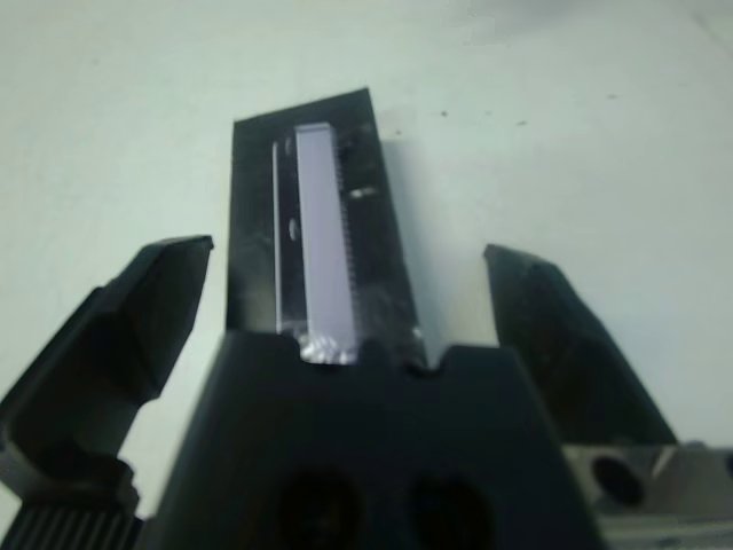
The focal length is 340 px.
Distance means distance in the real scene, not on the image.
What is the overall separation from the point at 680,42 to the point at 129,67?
11.03 inches

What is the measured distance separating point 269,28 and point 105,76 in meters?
0.108

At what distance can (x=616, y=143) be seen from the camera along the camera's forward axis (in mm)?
121

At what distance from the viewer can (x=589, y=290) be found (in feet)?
0.345

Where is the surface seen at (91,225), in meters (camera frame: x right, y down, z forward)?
(-0.122, -0.025, 0.161)

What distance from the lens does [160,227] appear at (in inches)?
5.95

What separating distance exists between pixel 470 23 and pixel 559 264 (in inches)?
4.90

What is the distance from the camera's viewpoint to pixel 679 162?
0.372 feet

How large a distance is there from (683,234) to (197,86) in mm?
222

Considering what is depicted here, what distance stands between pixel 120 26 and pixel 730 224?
337mm

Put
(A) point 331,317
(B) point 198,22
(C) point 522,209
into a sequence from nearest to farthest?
(A) point 331,317, (C) point 522,209, (B) point 198,22

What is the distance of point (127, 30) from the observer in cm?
22.0

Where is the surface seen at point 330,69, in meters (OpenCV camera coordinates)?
(-0.008, -0.102, 0.166)

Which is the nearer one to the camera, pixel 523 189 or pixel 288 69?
pixel 523 189

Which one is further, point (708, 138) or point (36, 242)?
point (36, 242)

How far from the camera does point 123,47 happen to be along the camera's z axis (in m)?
0.213

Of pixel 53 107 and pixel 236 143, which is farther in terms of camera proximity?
pixel 53 107

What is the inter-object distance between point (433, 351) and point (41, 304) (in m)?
0.170

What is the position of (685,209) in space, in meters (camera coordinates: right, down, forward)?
(0.111, -0.022, 0.108)

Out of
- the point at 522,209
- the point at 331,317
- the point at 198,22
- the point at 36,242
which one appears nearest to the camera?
the point at 331,317

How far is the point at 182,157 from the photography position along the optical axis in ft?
0.541

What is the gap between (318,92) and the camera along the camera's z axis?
0.530 ft

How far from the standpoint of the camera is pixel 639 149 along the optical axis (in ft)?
0.387
